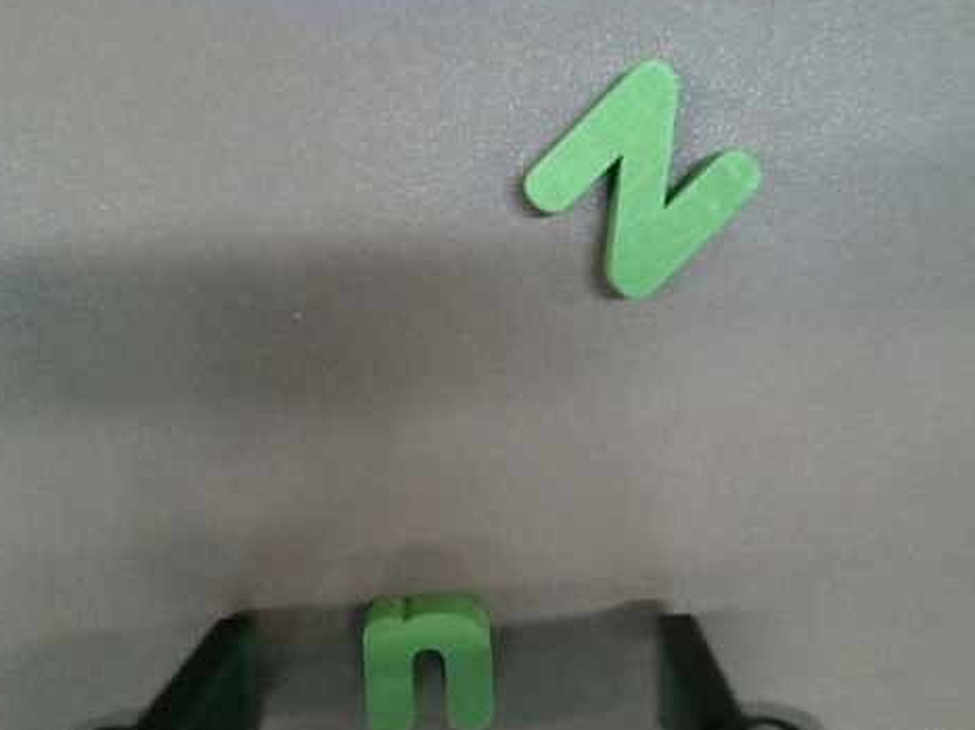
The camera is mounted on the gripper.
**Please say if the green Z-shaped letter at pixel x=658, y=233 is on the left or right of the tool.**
Pretty sure it's right.

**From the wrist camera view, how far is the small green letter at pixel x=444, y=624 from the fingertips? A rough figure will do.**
I'd put it at 2 centimeters.

